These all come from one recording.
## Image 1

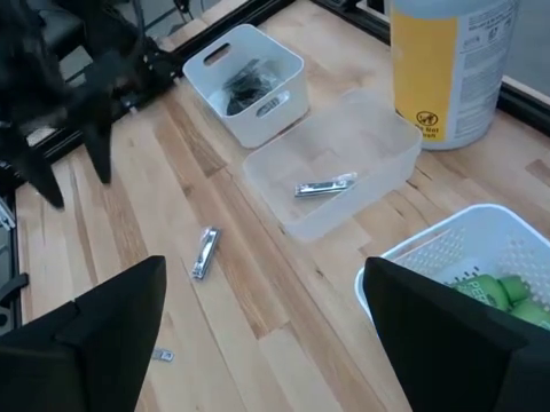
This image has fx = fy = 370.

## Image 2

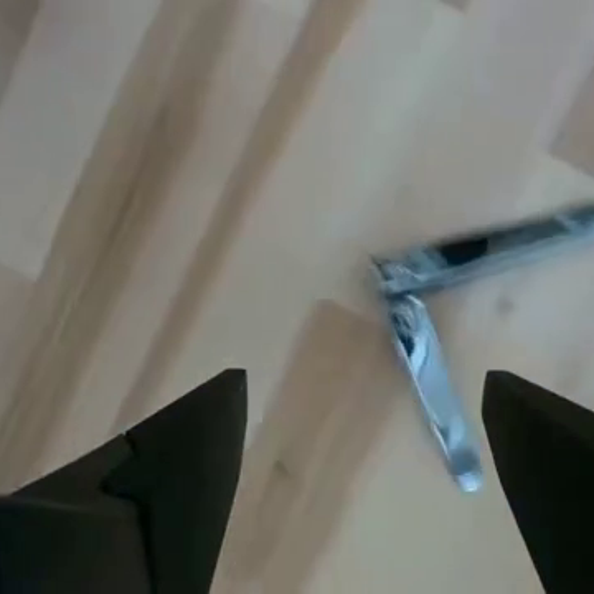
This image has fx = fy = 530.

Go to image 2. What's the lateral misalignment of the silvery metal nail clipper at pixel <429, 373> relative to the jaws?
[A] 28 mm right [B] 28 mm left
[A]
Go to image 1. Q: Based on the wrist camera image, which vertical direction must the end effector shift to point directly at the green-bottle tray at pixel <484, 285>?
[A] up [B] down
[B]
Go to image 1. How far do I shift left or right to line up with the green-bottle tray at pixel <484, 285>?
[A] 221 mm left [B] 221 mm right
[B]
